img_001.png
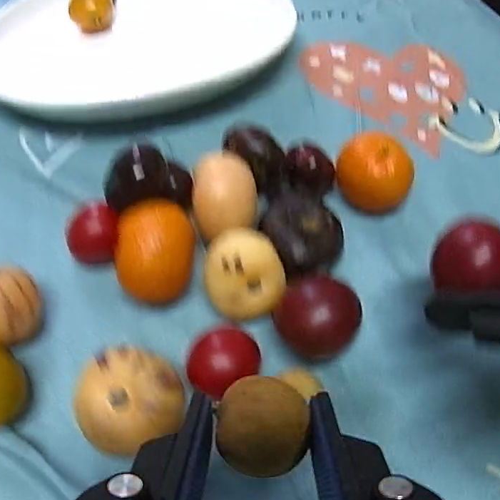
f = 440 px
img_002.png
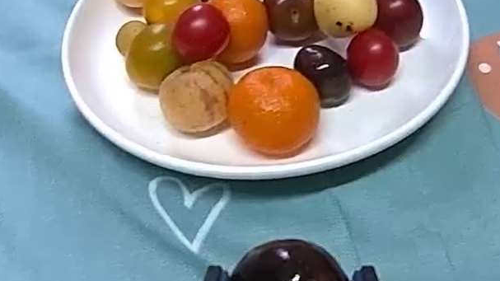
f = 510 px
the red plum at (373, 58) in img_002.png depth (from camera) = 280 millimeters.
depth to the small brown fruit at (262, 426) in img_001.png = 106 millimeters.
